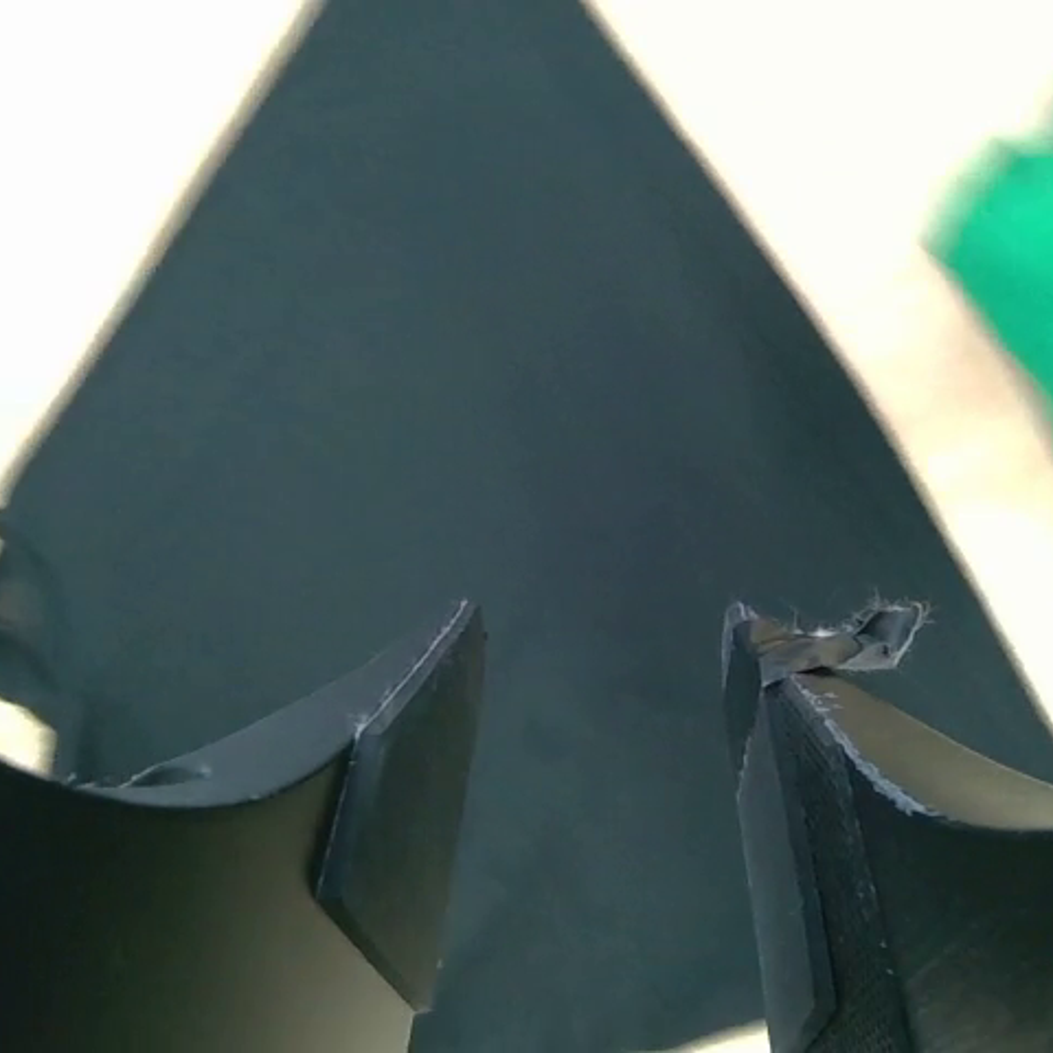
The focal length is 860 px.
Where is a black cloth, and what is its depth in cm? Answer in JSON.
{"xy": [459, 345], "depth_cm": 32.8}
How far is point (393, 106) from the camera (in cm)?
32.9
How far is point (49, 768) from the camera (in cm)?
53.9
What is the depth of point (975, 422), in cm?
23.9
